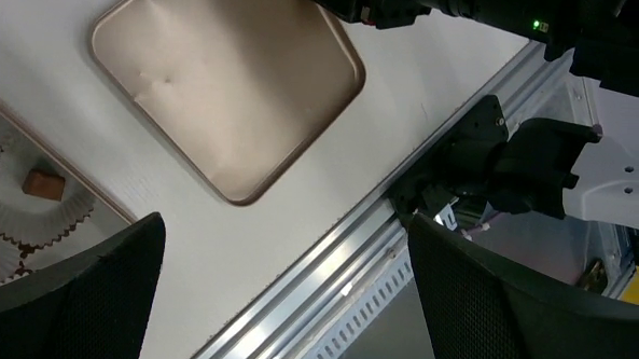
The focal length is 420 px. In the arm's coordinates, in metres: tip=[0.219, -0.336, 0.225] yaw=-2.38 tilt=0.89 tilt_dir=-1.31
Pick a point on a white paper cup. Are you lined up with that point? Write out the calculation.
White paper cup: at (22, 218)
Spot straight below the gripper: (150, 166)
Error right in the picture ≈ -0.086 m
Error up in the picture ≈ -0.027 m
Picture right, in the arm's axes = (cos(yaw), sin(yaw)) = (cos(-2.38), sin(-2.38)) = (-0.724, -0.690)
Picture up, in the arm's axes = (-sin(yaw), cos(yaw)) = (0.690, -0.724)
Move = error right × picture right + error up × picture up = -0.086 × (-0.724, -0.690) + (-0.027) × (0.690, -0.724) = (0.044, 0.079) m
Goal = tip + move = (0.219, -0.336) + (0.044, 0.079) = (0.263, -0.257) m
Length of the move = √(0.044² + 0.079²) = 0.090 m
Lined up (within 0.02 m)? 0.090 ≥ 0.02, so no
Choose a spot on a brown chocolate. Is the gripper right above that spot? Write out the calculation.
Brown chocolate: at (43, 185)
Spot straight below the gripper: (150, 166)
Error right in the picture ≈ -0.073 m
Error up in the picture ≈ -0.005 m
Picture right, in the arm's axes = (cos(yaw), sin(yaw)) = (cos(-2.38), sin(-2.38)) = (-0.724, -0.690)
Picture up, in the arm's axes = (-sin(yaw), cos(yaw)) = (0.690, -0.724)
Move = error right × picture right + error up × picture up = -0.073 × (-0.724, -0.690) + (-0.005) × (0.690, -0.724) = (0.049, 0.054) m
Goal = tip + move = (0.219, -0.336) + (0.049, 0.054) = (0.268, -0.282) m
Length of the move = √(0.049² + 0.054²) = 0.073 m
Lined up (within 0.02 m)? 0.073 ≥ 0.02, so no
